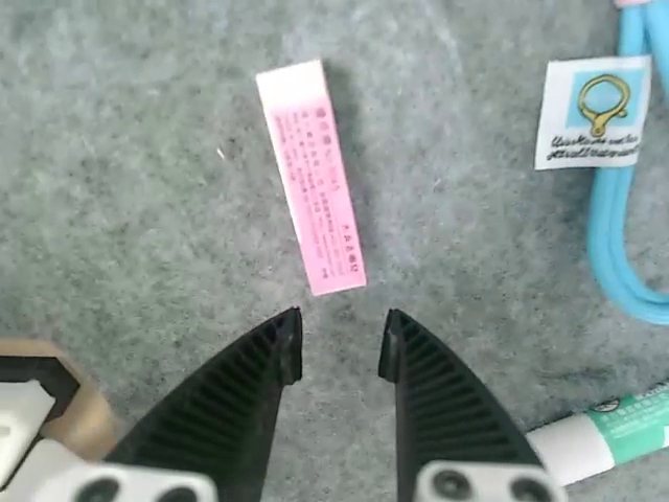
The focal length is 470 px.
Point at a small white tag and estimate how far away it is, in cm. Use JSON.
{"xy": [596, 98], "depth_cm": 13.4}
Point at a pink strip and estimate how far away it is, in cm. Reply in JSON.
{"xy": [294, 91], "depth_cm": 11.8}
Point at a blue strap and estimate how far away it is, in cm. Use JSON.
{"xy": [644, 23], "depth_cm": 12.6}
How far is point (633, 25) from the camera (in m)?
0.126
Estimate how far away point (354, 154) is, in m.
0.135
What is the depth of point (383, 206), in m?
0.141
